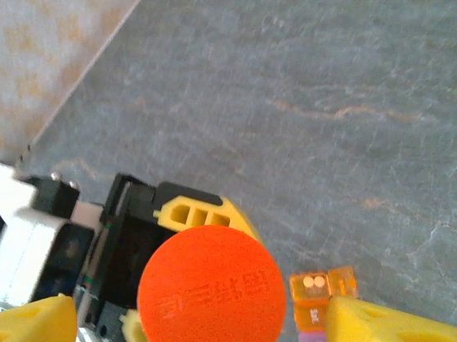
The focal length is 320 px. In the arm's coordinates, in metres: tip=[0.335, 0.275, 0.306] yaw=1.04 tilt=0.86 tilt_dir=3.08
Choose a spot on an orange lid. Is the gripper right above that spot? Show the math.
Orange lid: at (211, 292)
Going straight down, the gripper lands at: (213, 309)
Offset right in the picture ≈ -0.001 m
Offset up in the picture ≈ 0.005 m
Picture right, in the arm's axes = (cos(yaw), sin(yaw)) = (cos(1.04), sin(1.04)) = (0.506, 0.862)
Picture up, in the arm's axes = (-sin(yaw), cos(yaw)) = (-0.862, 0.506)
Move = offset right × picture right + offset up × picture up = -0.001 × (0.506, 0.862) + 0.005 × (-0.862, 0.506) = (-0.005, 0.002) m
Target = tip + move = (0.335, 0.275) + (-0.005, 0.002) = (0.330, 0.277) m
Length of the move = √((-0.005)² + 0.002²) = 0.005 m
Lined up (within 0.02 m)? 0.005 < 0.02, so yes
